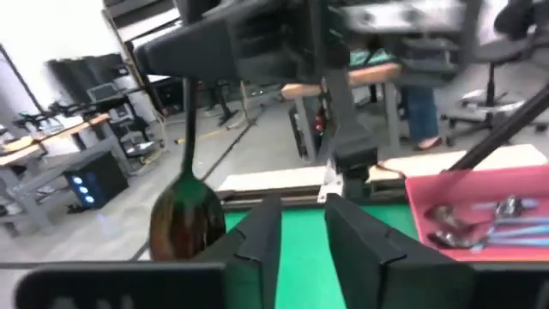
How far from the camera would you say the spot at (146, 227) is? Roughly is fine.
about 233 cm
What's the difference between how far the spot at (84, 24) is and how far the spot at (24, 234) is from the camera? Roughly is fine.
about 153 cm
Is the spot at (473, 123) farther from the camera than the spot at (129, 185), or is it the other way around?
the spot at (129, 185)
Compared with the spot at (467, 271), is the spot at (94, 175) farther from the camera? Write 1 for yes and 0 for no.
1
